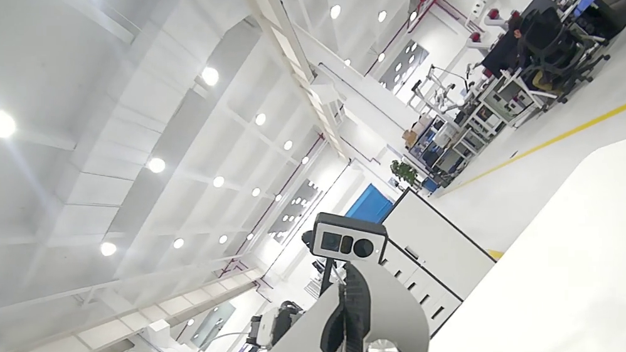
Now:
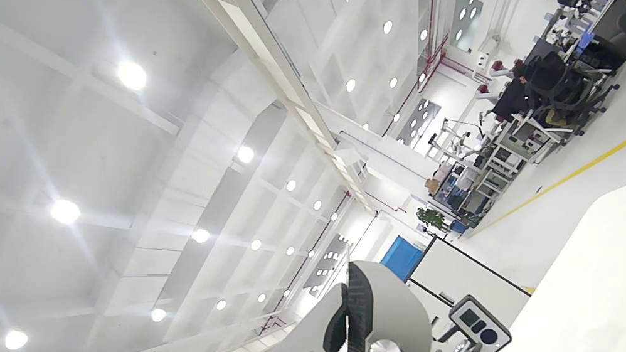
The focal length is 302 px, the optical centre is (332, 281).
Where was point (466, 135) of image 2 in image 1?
[451, 87]
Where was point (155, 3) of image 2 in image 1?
out of view
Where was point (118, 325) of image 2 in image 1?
[63, 258]
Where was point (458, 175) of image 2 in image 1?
[437, 130]
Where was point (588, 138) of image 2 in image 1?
[569, 107]
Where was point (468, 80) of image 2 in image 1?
[461, 27]
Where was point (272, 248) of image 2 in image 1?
[236, 187]
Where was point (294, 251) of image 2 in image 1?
[260, 192]
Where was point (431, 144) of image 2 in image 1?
[415, 91]
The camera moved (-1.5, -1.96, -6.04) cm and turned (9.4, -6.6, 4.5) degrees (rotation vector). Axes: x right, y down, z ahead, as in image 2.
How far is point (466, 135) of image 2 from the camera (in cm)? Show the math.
Match in image 1: (451, 87)
Lens distortion: small
Corrected for the turn = (451, 87) rotated by (-9.4, 6.6, -4.5) degrees = (467, 134)
Shift in x = 467 - 466 = 1 px, too small to triangulate
Depth by eye ≈ 510.0 cm
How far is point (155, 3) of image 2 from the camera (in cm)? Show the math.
Match in image 1: out of view, so can't triangulate
Depth by eye ≈ 231.1 cm
